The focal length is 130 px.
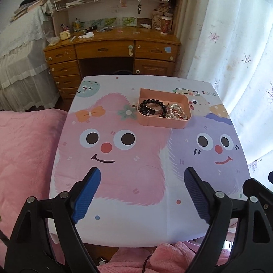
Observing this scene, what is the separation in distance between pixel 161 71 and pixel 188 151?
861mm

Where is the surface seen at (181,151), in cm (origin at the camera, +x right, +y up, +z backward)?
(13.5, -4.5, -37.7)

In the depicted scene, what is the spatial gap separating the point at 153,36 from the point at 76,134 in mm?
926

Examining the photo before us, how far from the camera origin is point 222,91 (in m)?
0.49

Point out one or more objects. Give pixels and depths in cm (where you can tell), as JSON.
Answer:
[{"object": "black bead bracelet", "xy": [152, 103]}, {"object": "shallow pink plastic tray", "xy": [161, 123], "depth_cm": 40.2}, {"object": "white leaf-print curtain", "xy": [251, 63]}, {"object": "pink quilted blanket", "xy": [16, 151]}, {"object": "small bench", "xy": [114, 220], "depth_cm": 27.4}]

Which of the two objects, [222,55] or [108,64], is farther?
[108,64]

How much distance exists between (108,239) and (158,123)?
1.216 feet

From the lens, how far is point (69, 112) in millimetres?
444

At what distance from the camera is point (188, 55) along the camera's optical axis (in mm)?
662

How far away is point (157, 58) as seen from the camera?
88.6 cm

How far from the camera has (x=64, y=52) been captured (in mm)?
808

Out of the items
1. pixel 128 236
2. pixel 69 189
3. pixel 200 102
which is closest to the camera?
pixel 128 236

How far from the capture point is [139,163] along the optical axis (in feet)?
1.17

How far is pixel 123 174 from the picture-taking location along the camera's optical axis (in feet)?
1.11

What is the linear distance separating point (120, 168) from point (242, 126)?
0.48m

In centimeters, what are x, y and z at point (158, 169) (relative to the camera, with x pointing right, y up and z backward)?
(6.1, -9.3, -34.7)

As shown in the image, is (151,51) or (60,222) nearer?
(60,222)

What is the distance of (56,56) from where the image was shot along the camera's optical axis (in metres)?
0.82
